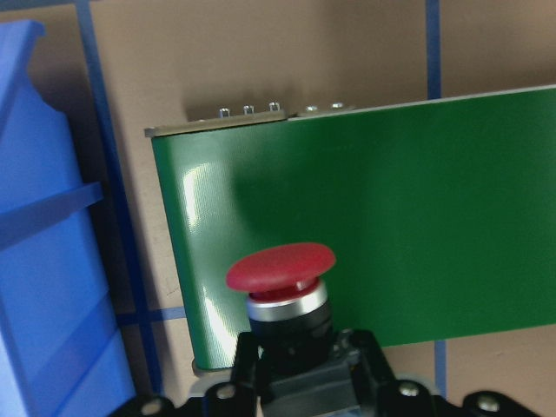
The camera depth at point (164, 366) is 33cm.
From the lens, point (220, 228) is about 24cm away.
In this image, the depth of point (93, 387) is roughly 27cm.
From the look of it, point (56, 128) is 26cm from the camera.
The estimated distance from point (220, 228) to point (82, 259) is 11cm.
The distance between the lens and point (82, 259) is 28cm.
The camera depth at point (166, 203) is 24cm.
Point (164, 366) lies at a distance from point (56, 128) of about 20cm.
